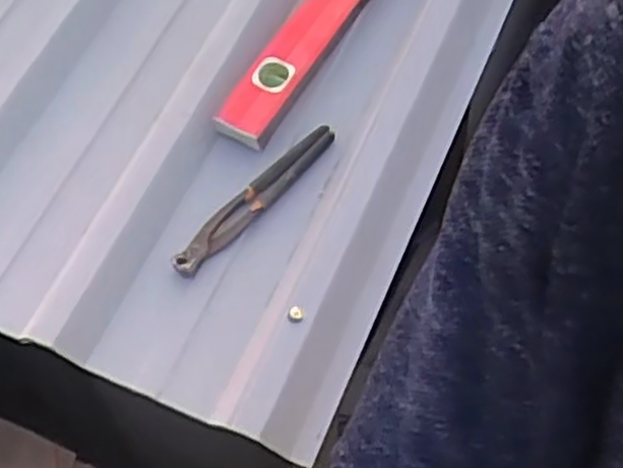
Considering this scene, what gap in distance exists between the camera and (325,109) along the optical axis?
844 millimetres

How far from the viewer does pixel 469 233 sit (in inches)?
12.06

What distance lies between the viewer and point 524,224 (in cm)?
26.5

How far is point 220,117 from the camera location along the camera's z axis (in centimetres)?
85.1

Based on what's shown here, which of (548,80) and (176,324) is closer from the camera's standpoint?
(548,80)

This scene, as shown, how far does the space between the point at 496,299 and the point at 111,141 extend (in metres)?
0.848

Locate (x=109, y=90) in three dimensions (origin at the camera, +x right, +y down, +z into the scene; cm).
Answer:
(-27.2, -19.3, 106.8)

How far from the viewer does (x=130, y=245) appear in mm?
804

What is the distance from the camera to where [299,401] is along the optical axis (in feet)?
2.376

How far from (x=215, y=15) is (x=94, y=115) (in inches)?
8.55

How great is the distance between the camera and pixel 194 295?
0.782 metres

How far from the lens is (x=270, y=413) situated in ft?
2.338

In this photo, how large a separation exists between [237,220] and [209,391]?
0.564 ft

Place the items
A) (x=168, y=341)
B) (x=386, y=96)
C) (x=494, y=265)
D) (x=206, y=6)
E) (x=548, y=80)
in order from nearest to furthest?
(x=548, y=80) < (x=494, y=265) < (x=168, y=341) < (x=386, y=96) < (x=206, y=6)

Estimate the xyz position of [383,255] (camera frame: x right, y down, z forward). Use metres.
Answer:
(0.072, 0.022, 0.784)

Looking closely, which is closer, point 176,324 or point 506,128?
point 506,128

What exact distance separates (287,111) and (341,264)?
0.618 ft

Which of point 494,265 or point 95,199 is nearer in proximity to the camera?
point 494,265

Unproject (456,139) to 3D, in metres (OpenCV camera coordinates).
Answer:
(0.154, -0.100, 0.838)

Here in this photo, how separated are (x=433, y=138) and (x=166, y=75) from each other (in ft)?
1.444

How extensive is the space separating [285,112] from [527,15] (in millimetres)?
313

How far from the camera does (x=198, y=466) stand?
1.904 meters

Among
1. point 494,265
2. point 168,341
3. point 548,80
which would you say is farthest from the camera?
point 168,341
